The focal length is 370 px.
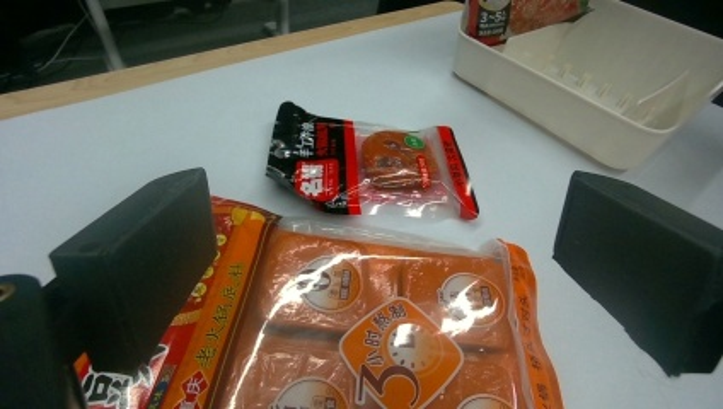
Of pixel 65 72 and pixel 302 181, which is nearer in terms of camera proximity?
pixel 302 181

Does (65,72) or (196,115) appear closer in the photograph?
(196,115)

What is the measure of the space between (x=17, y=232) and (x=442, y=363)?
262 mm

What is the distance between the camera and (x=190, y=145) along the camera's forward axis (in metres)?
0.297

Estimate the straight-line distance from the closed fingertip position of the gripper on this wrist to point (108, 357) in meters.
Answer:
0.073

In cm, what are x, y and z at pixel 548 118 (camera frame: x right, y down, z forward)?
(17.8, -8.3, 35.2)

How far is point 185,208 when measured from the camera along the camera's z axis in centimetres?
7.4

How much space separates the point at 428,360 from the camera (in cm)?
18.0

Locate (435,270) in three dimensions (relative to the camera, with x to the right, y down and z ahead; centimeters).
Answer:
(4.4, 3.9, 22.0)

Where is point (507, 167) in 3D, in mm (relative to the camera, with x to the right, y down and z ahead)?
(128, -33, 325)

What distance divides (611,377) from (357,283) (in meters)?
0.154

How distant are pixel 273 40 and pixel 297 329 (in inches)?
15.45

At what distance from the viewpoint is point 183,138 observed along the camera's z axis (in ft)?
0.990

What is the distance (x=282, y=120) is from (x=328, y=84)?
10.2cm

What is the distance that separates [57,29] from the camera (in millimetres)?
1608

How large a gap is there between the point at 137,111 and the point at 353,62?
228 mm

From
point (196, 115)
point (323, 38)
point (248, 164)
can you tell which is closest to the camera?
point (248, 164)

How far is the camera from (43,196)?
0.246 metres

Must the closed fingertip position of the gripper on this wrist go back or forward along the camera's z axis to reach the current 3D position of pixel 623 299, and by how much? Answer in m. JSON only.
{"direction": "back", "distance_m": 0.035}

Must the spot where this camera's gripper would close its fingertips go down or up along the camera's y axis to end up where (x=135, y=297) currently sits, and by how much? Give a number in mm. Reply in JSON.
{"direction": "down", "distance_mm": 20}

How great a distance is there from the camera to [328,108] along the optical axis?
0.355 m

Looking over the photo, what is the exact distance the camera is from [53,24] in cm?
158.7

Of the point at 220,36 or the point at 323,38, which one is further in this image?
the point at 220,36

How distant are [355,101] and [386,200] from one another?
0.142 meters

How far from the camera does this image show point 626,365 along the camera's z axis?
0.214m

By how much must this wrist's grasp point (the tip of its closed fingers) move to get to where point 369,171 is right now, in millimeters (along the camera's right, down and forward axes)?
(1, -20, 168)

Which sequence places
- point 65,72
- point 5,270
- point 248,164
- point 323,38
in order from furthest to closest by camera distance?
point 65,72, point 323,38, point 248,164, point 5,270
